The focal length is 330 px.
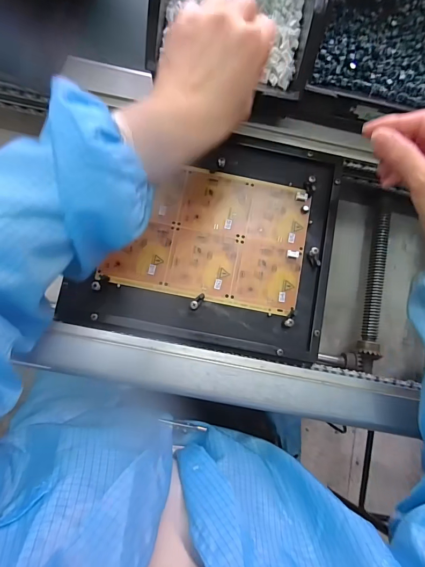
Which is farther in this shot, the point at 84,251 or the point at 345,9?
the point at 345,9

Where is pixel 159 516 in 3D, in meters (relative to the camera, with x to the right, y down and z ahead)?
(-0.035, 0.156, 0.221)

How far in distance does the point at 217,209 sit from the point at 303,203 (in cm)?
9.7

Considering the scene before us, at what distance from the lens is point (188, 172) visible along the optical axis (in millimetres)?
365

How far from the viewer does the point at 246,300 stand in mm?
351

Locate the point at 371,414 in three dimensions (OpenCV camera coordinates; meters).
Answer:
(0.157, 0.129, 0.325)

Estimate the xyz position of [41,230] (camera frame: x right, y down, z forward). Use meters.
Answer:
(-0.111, -0.034, 0.215)

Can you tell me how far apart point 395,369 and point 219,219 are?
1.051 ft

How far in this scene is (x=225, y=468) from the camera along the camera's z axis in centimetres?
28.1

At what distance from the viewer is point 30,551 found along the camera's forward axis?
0.553 ft

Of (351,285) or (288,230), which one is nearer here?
(288,230)

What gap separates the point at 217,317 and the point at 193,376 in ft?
0.212

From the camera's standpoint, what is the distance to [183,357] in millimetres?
330

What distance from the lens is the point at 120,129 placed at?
21.9cm

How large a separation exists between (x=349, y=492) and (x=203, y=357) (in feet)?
3.344

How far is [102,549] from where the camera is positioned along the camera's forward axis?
0.183 m

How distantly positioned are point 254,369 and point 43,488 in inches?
7.76

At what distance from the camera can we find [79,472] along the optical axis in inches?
8.74

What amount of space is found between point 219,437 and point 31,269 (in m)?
0.235

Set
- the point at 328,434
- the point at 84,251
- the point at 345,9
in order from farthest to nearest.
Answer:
the point at 328,434 > the point at 345,9 > the point at 84,251

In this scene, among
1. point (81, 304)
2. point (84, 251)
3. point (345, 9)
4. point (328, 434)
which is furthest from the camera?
point (328, 434)

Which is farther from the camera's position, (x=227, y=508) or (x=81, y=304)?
(x=81, y=304)

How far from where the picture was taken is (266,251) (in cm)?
36.0
